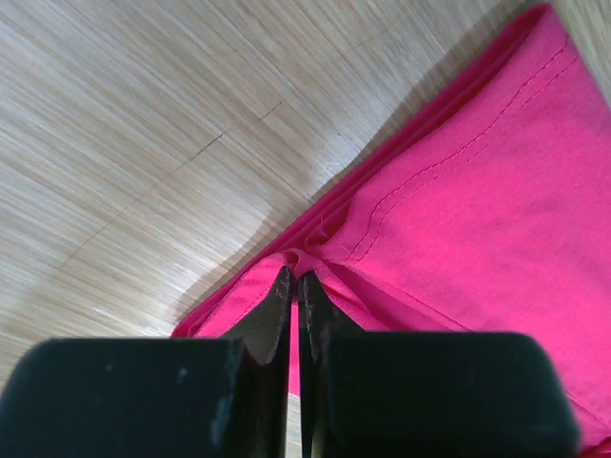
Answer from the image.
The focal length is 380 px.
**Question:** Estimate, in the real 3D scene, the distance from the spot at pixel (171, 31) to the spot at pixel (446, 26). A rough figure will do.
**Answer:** 9 cm

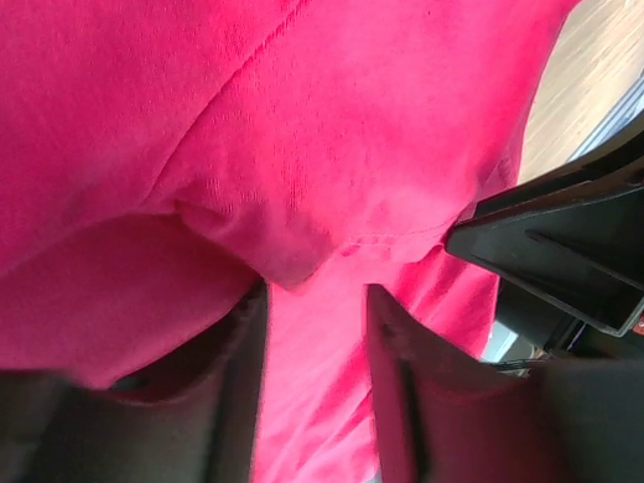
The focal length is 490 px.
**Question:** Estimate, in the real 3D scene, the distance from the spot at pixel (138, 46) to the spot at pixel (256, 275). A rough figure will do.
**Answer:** 8 cm

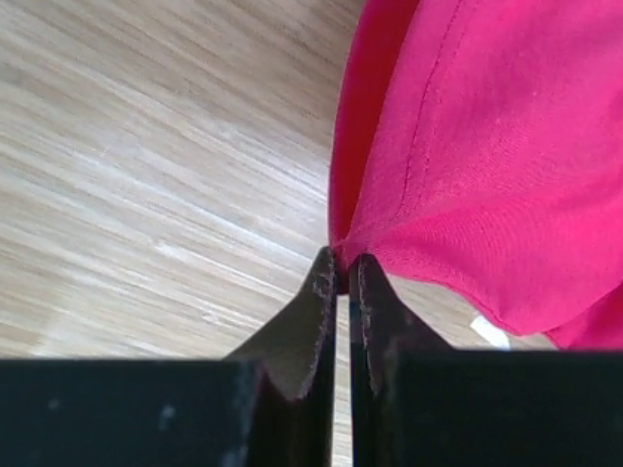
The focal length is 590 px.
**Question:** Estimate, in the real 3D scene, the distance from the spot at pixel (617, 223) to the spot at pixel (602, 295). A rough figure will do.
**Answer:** 4 cm

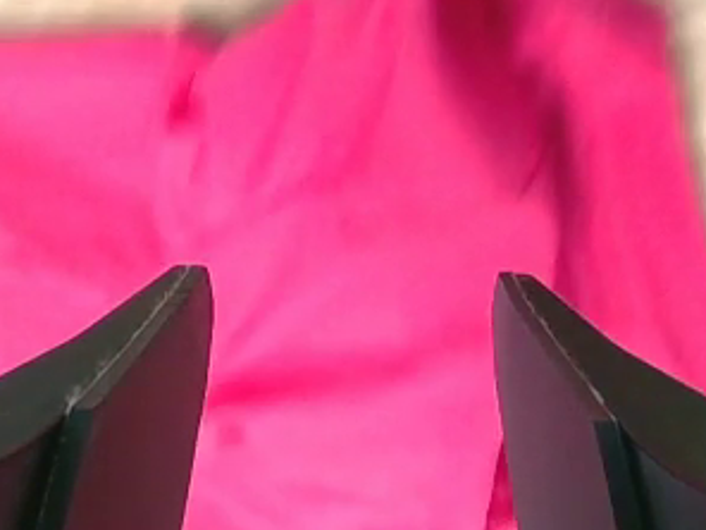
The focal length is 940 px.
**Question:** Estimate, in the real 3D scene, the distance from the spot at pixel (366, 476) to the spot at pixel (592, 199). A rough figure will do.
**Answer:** 15 cm

